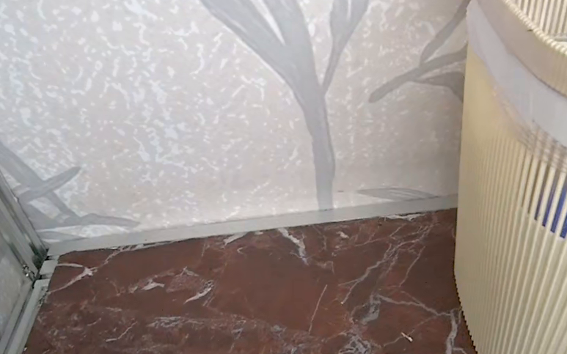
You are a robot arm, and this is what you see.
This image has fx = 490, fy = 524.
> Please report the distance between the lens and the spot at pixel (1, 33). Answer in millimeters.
484 mm.
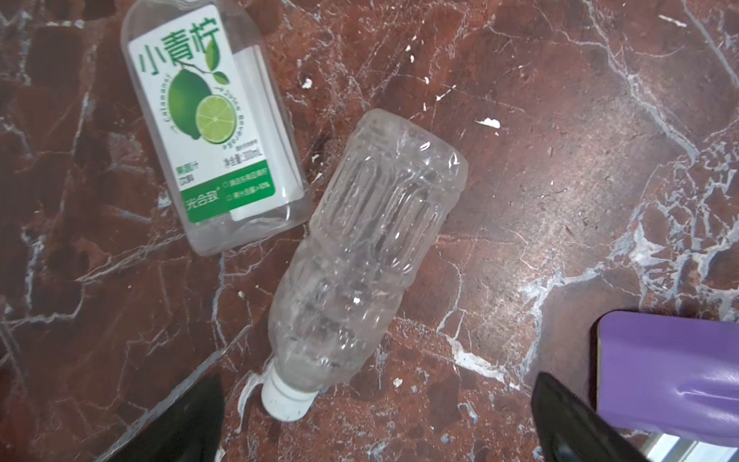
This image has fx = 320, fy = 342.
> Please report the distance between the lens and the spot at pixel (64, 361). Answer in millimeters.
252 mm.
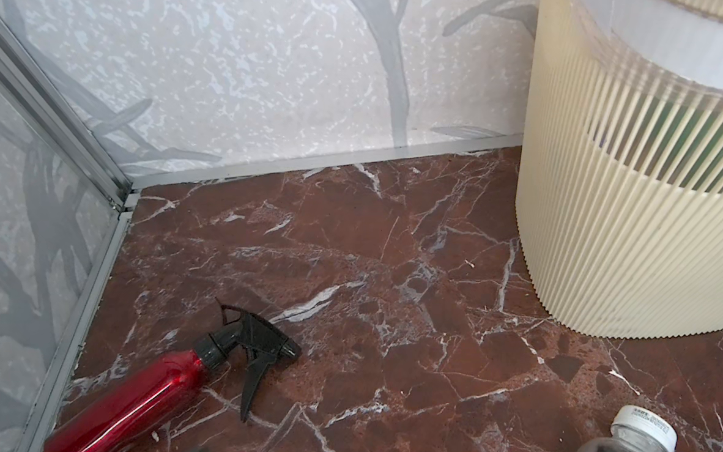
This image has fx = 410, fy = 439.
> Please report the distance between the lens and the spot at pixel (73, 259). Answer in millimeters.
536 mm.
